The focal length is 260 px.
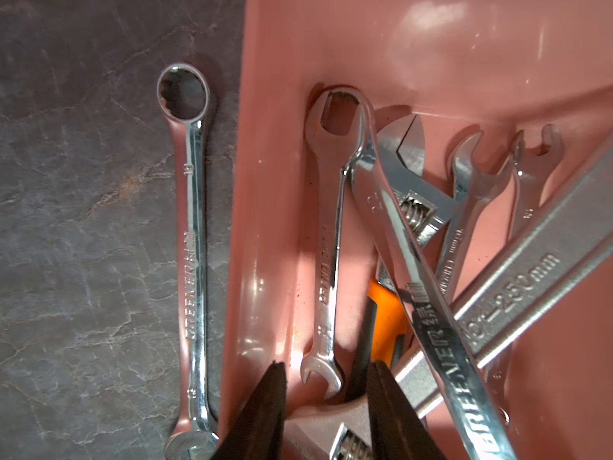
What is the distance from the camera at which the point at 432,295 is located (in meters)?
0.106

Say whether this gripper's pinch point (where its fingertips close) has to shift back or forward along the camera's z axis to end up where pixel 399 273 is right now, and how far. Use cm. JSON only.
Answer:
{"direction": "forward", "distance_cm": 1.8}

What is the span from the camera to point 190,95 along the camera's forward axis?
149mm

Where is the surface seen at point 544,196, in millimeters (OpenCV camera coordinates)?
(131, -17, 131)

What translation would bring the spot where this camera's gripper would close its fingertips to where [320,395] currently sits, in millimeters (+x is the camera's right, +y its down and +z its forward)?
(2, 45, 62)

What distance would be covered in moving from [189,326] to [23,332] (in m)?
0.108

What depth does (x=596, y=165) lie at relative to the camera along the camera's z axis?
84 mm

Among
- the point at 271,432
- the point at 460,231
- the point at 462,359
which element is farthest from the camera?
the point at 460,231

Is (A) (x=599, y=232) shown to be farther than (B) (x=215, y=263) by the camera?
No

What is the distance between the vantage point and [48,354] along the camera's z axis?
0.582 ft

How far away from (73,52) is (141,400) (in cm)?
19.7

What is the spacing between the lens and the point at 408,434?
0.061 metres

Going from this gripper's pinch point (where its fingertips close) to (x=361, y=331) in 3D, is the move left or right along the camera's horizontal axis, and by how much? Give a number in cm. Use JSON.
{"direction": "right", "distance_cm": 2.4}

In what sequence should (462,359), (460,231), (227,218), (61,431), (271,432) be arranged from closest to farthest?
(271,432) → (462,359) → (460,231) → (227,218) → (61,431)

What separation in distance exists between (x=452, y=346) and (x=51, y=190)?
0.745ft

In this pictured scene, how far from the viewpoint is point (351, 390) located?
0.478 ft

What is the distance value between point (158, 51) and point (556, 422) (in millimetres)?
273

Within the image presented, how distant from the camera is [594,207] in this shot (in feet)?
0.276

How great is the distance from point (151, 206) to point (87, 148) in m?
0.047

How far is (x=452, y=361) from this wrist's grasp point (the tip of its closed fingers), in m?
0.051

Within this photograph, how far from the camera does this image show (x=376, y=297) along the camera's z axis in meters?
0.140

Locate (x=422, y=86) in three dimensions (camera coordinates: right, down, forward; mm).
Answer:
(56, -64, 118)

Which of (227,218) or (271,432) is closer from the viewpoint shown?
(271,432)

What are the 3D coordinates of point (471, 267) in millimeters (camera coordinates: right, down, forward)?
(100, 21, 147)

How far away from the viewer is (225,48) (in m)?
0.144

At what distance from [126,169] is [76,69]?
0.185ft
